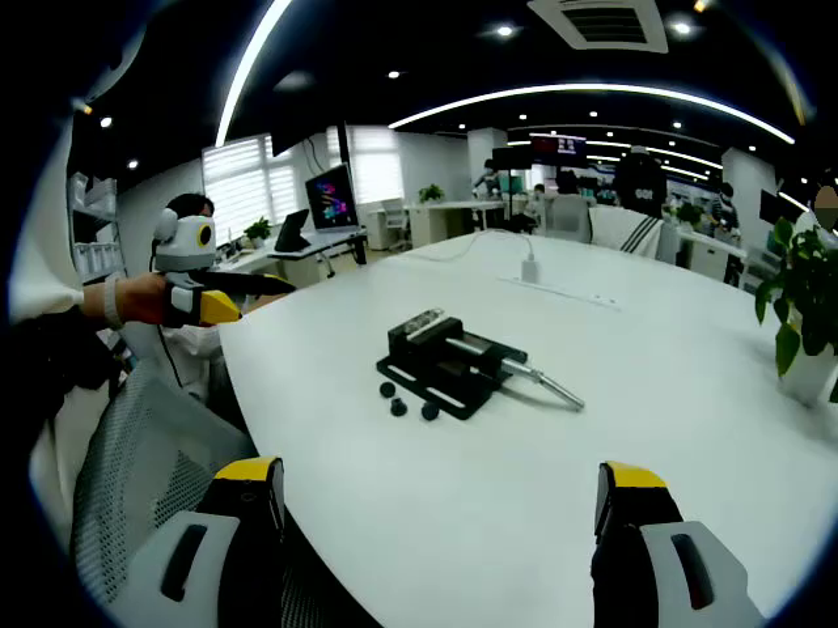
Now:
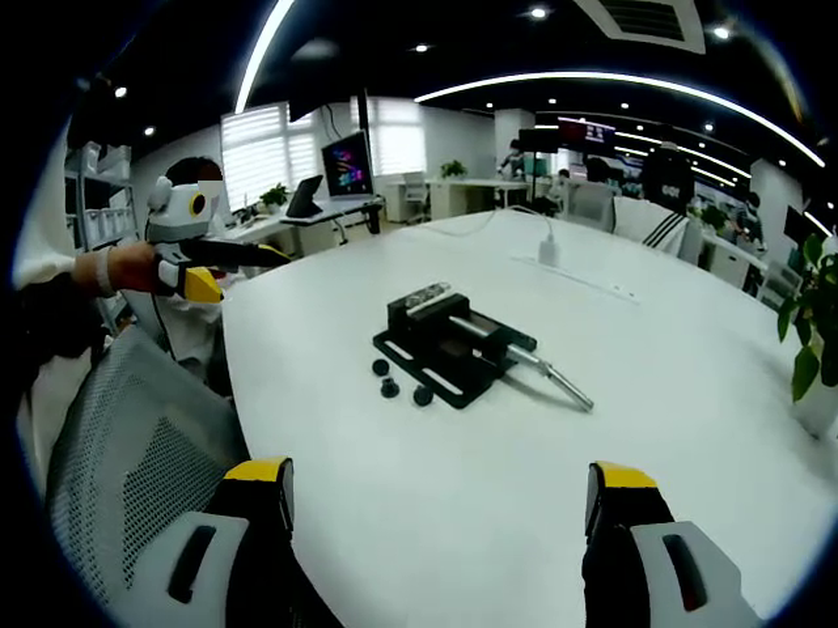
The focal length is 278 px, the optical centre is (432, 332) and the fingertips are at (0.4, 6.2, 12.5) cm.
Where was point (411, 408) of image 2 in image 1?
[420, 424]
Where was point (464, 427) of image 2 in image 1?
[469, 437]
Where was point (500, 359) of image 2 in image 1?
[496, 372]
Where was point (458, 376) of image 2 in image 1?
[460, 391]
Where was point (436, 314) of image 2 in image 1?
[434, 337]
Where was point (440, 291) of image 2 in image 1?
[435, 316]
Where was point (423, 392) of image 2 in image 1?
[430, 408]
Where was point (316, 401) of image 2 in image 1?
[328, 424]
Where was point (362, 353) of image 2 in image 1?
[366, 379]
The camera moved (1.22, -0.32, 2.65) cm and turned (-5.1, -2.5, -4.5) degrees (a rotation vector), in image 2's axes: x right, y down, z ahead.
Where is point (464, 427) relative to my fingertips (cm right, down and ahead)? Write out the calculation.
Same point in image 1: (469, 437)
Lens distortion: too large to triangulate
Estimated depth ≈ 22.7 cm
Right of the camera ≈ 2.7 cm
Down from the camera ≈ 8.1 cm
Offset = (right, down, depth) - fingertips = (2.7, 8.1, 22.7) - (0.4, 6.2, 12.5) = (2.3, 1.9, 10.2) cm
Between the fingers? no
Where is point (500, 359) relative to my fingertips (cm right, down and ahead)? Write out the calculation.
Same point in image 1: (496, 372)
Lens distortion: small
Corrected for the turn = (496, 372) rotated by (5.1, 2.5, 4.5) degrees = (506, 353)
Parallax in x = 506 - 500 = 6 px, too small to triangulate
Estimated depth ≈ 26.3 cm
Right of the camera ≈ 6.6 cm
Down from the camera ≈ 2.6 cm
Offset = (right, down, depth) - fingertips = (6.6, 2.6, 26.3) - (0.4, 6.2, 12.5) = (6.2, -3.6, 13.8) cm
Between the fingers? no
